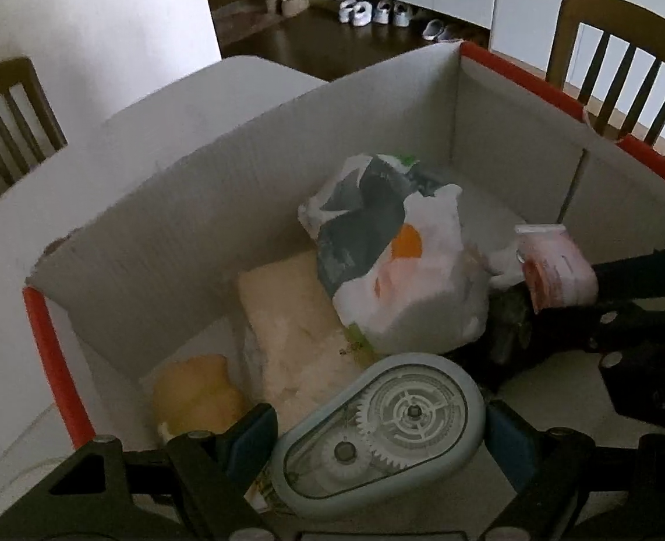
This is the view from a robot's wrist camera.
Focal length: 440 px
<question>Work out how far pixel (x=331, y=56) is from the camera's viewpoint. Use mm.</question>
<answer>Roughly 1979mm from the viewpoint.</answer>
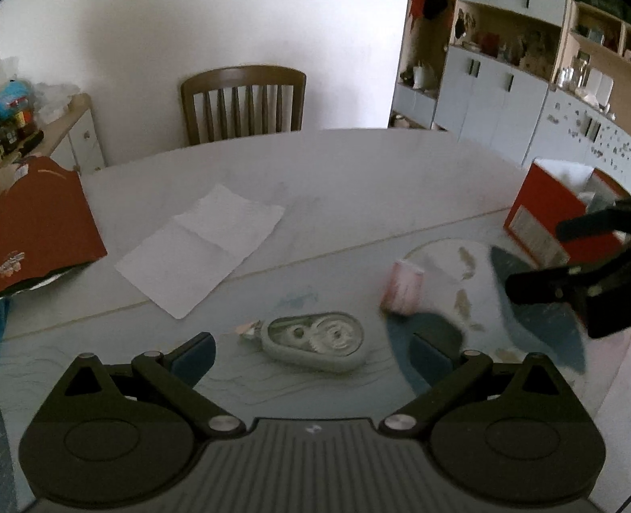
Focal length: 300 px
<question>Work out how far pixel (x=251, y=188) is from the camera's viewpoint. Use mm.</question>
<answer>Roughly 366mm from the viewpoint.</answer>
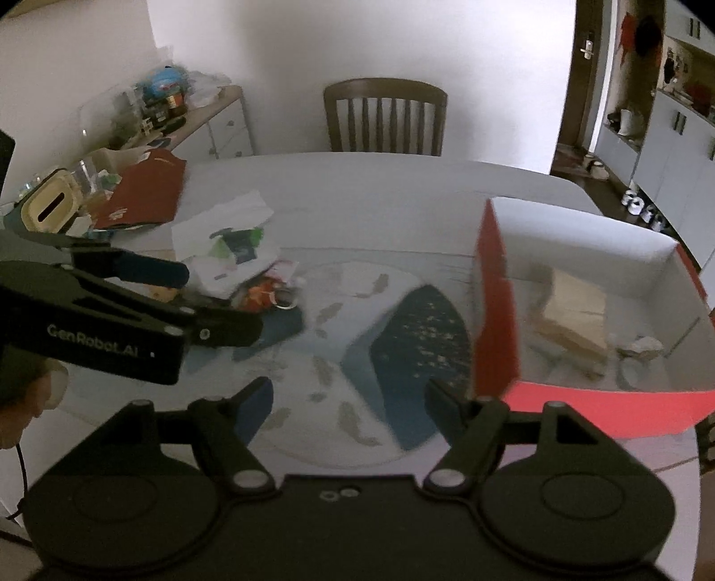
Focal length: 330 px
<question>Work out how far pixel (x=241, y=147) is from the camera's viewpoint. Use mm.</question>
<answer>Roughly 1157mm from the viewpoint.</answer>
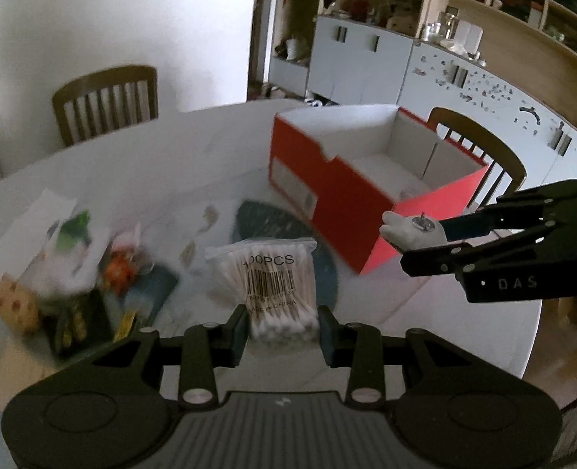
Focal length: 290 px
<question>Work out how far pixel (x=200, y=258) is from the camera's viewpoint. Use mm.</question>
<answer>Roughly 311mm from the viewpoint.</answer>
